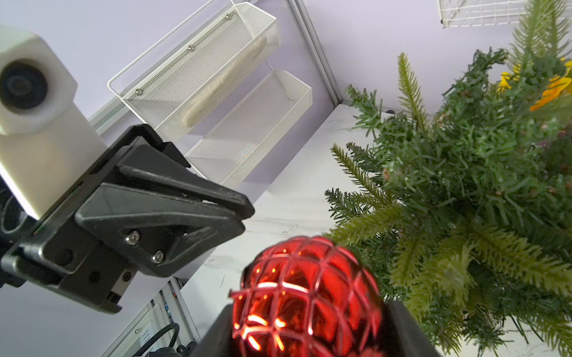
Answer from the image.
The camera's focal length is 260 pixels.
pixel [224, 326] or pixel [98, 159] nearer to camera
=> Pixel [224, 326].
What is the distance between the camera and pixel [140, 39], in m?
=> 0.562 m from the camera.
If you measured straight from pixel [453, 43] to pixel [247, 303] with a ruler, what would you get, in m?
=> Approximately 0.612 m.
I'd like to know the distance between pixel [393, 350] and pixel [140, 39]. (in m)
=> It comes to 0.668 m.
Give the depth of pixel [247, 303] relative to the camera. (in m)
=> 0.076 m, roughly.
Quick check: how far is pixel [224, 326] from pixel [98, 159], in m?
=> About 0.148 m apart.
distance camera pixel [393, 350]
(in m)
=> About 0.069 m.
